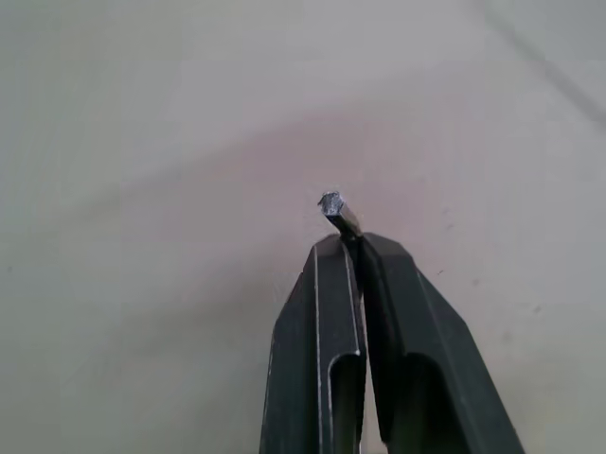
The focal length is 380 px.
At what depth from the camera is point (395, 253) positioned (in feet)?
0.256

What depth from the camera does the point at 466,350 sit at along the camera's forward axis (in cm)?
6.2

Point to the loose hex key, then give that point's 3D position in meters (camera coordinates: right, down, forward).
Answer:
[338,213], at (0.009, -0.003, 0.082)

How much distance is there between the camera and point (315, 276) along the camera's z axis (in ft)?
0.245

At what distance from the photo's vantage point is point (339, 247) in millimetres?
85

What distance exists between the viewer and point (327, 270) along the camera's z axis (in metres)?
0.076

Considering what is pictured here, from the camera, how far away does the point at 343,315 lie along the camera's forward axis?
6.6 cm
